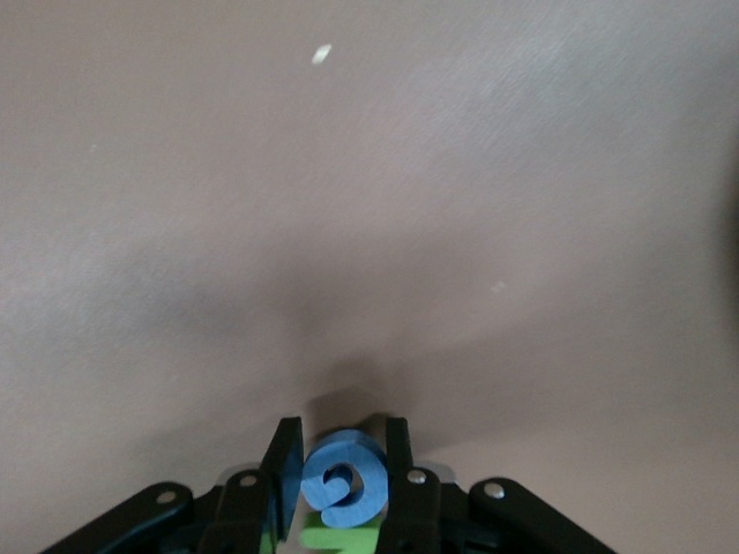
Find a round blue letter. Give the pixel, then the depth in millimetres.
(343, 477), 151 millimetres
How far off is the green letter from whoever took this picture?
It's roughly 162 millimetres from the lens.
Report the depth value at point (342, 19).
Point (342, 19) sits about 144 millimetres away.
